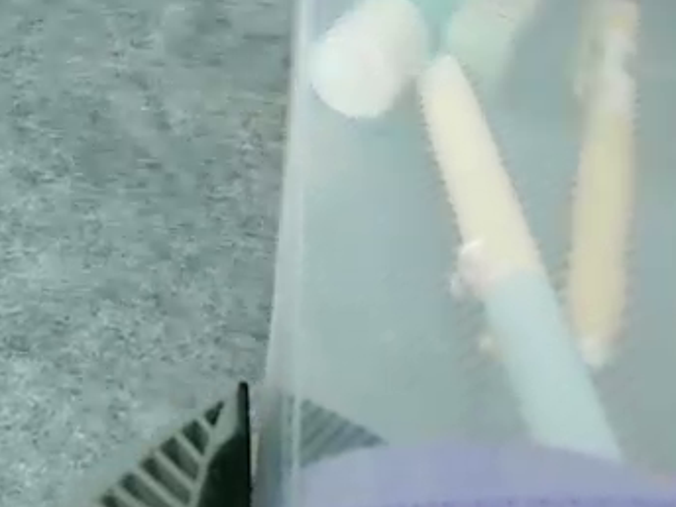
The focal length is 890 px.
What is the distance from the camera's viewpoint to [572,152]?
0.190 m

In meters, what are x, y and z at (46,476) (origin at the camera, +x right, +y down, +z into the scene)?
(-0.082, 0.063, 0.248)

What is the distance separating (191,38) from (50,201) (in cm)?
6.0

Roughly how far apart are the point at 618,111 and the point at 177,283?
126 mm

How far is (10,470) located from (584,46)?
18.8 centimetres

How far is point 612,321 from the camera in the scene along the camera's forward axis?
189 millimetres

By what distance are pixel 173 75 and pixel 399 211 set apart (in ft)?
0.303

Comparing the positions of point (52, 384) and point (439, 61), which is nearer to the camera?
point (439, 61)

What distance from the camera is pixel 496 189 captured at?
0.188 metres

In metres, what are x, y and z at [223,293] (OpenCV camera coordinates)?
(-0.032, 0.011, 0.250)

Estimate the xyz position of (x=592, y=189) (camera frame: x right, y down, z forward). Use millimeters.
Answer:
(54, -13, 190)

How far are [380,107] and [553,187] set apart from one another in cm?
4.0

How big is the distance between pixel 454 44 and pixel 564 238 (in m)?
0.048

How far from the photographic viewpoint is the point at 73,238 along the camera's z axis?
0.811 ft

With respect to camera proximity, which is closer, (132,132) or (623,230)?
(623,230)

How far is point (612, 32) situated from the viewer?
7.59 inches

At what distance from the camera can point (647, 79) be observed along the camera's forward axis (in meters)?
0.193

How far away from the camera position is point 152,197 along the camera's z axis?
248 mm

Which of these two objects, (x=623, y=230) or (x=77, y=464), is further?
(x=77, y=464)

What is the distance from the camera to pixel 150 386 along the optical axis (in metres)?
0.249

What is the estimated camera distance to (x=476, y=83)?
0.191 meters
